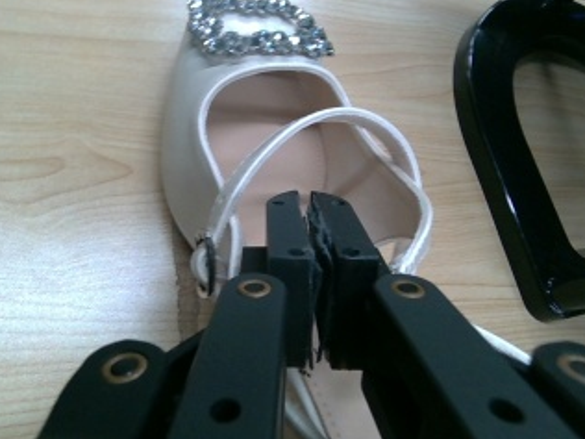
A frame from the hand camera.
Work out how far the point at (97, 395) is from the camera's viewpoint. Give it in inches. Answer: 2.0in
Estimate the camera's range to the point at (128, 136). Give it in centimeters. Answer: 16.5cm
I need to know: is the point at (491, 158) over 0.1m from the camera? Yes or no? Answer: yes
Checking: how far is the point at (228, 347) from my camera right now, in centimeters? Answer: 6.0cm
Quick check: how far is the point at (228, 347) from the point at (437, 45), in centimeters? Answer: 27.9cm
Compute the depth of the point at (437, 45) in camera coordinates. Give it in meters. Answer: 0.278m
